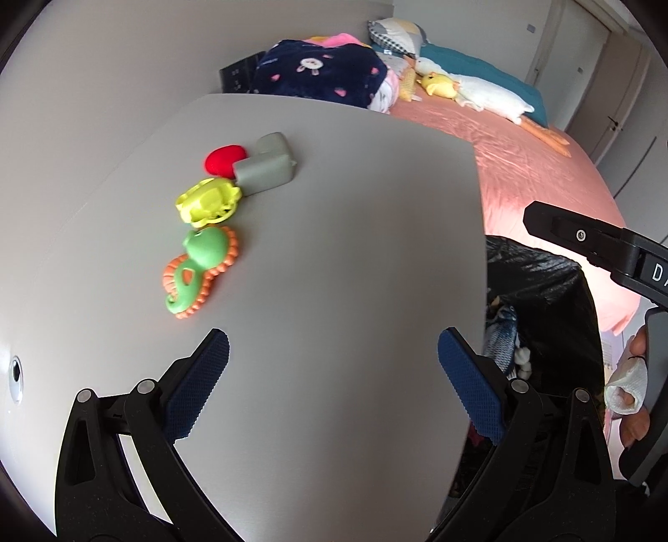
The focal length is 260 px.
Q: Tell me how far into the scene the worktop @ [355, 250] sits, measured from the camera. Report lengths in inches. Just the number.
A: 8.1
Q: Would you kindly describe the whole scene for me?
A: A black gripper with blue textured pads reaches over a pale grey surface holding a small cluster of red, grey, yellow, green and orange items. Behind it is a bed with a pink cover, pillows and soft toys, and there is a door in the far corner. On the right are a black plastic bag and a hand holding a black and grey device.
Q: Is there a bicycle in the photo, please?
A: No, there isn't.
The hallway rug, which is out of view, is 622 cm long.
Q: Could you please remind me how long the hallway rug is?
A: The hallway rug is 622 cm long.
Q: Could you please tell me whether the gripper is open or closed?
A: It is open.
